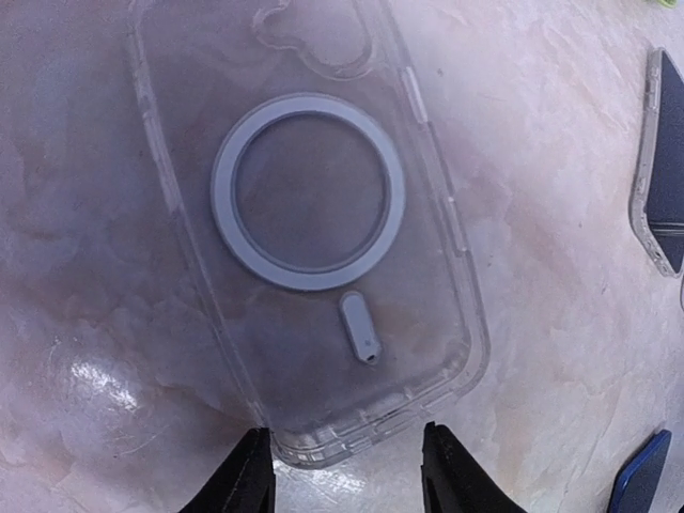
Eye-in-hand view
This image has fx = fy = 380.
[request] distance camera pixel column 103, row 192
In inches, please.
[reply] It's 3.4 inches away.
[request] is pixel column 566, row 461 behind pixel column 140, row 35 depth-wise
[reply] yes
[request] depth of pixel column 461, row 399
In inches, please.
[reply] Approximately 4.9 inches.
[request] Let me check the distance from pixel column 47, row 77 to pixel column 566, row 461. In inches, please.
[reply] Straight line: 10.5 inches.
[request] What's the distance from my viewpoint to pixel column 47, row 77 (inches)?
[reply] It's 3.1 inches away.
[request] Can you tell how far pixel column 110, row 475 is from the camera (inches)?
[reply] Pixel column 110, row 475 sits about 3.4 inches away.
